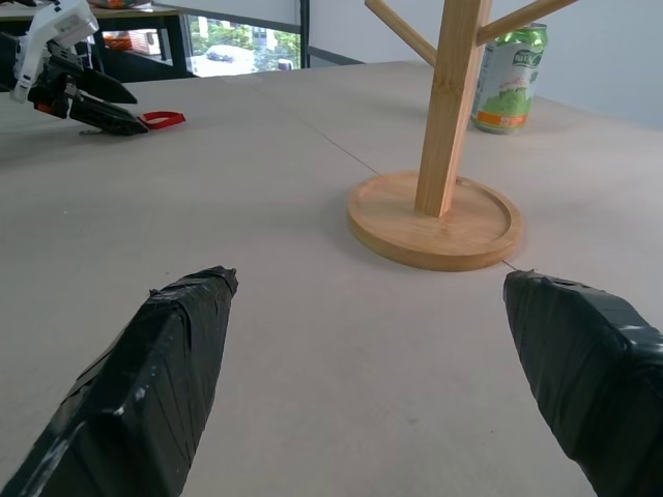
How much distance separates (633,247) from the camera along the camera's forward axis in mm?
274

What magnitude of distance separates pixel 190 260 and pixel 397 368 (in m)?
0.144

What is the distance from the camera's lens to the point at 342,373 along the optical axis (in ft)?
0.613

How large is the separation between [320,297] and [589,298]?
0.166 metres

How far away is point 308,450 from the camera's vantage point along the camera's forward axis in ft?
0.512

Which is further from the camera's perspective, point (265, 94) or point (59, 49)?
point (265, 94)

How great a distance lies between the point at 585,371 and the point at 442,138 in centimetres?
19.3

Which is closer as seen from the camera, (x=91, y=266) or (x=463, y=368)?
(x=463, y=368)

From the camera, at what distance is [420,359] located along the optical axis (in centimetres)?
19.4

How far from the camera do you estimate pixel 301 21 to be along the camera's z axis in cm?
124.4

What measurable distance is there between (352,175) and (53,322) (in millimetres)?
249

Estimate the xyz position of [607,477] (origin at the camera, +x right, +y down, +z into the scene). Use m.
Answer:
(0.046, 0.037, 0.065)

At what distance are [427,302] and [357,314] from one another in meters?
0.041

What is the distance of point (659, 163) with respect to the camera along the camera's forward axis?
405 millimetres

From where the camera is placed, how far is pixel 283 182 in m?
0.348

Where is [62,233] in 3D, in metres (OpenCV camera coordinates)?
(-0.181, -0.010, 0.277)

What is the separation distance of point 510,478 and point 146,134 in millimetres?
447

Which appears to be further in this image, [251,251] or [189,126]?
[189,126]

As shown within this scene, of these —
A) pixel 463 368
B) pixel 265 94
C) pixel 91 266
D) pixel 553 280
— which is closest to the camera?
pixel 553 280

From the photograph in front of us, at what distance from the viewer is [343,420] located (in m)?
0.167

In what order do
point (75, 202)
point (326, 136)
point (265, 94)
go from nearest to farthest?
1. point (75, 202)
2. point (326, 136)
3. point (265, 94)

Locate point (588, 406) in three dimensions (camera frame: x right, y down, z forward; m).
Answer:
(0.044, 0.027, 0.068)

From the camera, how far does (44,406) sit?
6.67 inches
